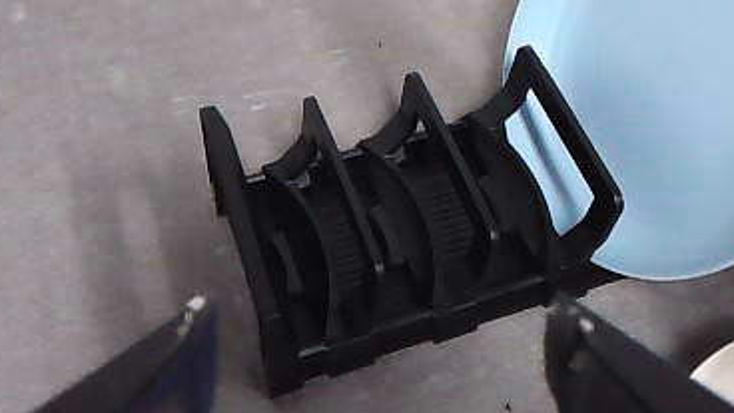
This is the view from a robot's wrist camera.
How far past the fingertips, in the pointing direction, is the blue plate at pixel (687, 64)?
(A) 68.8 centimetres
(B) 7.9 centimetres
(C) 33.4 centimetres
(D) 16.2 centimetres
(C)
Can you see if the blue plate at pixel (687, 64) is left of the fingertips?
(A) Yes
(B) No
(B)
distance from fingertips to the rack at pixel (389, 226)?
(A) 35.3 centimetres
(B) 70.9 centimetres
(C) 17.5 centimetres
(A)
